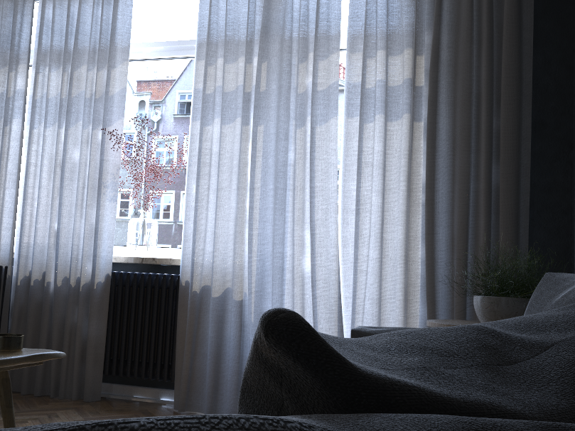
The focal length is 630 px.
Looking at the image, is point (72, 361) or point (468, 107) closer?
point (468, 107)

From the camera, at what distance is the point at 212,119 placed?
140 inches

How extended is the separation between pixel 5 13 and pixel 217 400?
2.79 meters

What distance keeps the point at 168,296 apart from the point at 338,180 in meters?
1.20

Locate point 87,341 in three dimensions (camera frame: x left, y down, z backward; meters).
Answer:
(1.14, 0.72, -3.58)

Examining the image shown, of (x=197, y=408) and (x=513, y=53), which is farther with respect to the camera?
(x=197, y=408)

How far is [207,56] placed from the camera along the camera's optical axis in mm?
3578

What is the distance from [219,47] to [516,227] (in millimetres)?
1897

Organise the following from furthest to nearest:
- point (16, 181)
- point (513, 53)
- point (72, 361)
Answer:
point (16, 181)
point (72, 361)
point (513, 53)

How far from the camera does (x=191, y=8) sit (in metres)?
4.13

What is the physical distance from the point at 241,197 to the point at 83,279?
1.05 m

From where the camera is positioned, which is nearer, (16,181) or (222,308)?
(222,308)

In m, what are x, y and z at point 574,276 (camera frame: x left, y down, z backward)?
(-0.75, 0.16, -1.64)

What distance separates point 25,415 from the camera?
315 centimetres

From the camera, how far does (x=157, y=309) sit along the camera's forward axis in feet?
11.7

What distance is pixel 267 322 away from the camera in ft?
1.24

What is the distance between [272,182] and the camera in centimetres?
343

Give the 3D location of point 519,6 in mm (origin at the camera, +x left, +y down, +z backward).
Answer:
(-1165, -1047, -3176)

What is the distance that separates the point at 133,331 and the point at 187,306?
375 millimetres

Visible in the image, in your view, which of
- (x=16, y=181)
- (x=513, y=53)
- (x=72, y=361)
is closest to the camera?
(x=513, y=53)

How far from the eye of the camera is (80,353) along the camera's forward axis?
359 centimetres

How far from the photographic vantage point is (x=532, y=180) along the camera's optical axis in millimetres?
3247

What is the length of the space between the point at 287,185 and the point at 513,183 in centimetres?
114
